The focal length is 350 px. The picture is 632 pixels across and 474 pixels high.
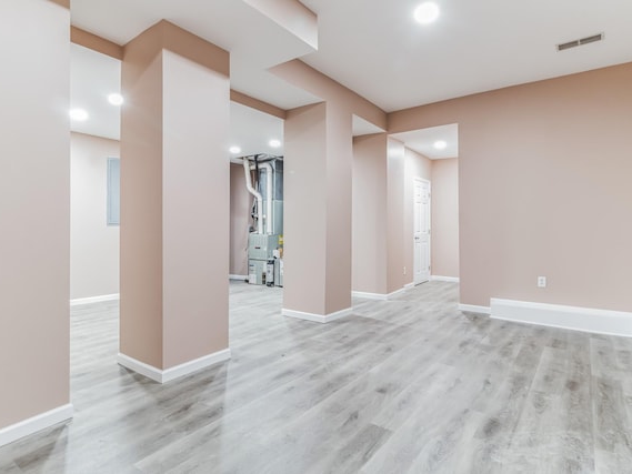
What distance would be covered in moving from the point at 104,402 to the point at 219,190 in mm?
1737

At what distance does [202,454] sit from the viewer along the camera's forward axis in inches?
68.2

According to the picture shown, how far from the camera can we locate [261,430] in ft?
6.42

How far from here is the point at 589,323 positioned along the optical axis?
4001 mm

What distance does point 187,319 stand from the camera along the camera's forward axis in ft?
8.87

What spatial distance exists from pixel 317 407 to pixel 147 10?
2.94 m

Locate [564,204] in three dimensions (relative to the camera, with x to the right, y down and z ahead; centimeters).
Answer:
(299, -39, 430)

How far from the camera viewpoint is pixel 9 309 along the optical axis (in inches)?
70.3

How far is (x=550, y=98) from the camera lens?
14.3ft

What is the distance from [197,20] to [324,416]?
2.88m

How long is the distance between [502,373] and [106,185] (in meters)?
5.97

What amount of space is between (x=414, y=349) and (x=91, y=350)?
121 inches

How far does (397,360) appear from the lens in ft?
10.1

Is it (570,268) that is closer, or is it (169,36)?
(169,36)

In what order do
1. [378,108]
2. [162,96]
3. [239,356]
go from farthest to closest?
[378,108], [239,356], [162,96]

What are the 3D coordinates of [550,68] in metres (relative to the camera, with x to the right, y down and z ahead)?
(2.68, -1.93, 4.08)

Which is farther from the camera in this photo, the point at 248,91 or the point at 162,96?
the point at 248,91

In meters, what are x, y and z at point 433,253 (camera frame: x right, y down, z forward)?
(2.62, 0.37, 7.86)

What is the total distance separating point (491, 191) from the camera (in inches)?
187

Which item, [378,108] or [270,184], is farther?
[270,184]

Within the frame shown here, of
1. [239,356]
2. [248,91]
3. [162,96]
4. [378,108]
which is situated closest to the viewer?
[162,96]

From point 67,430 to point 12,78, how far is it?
1950 mm

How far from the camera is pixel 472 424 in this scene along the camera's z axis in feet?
6.79
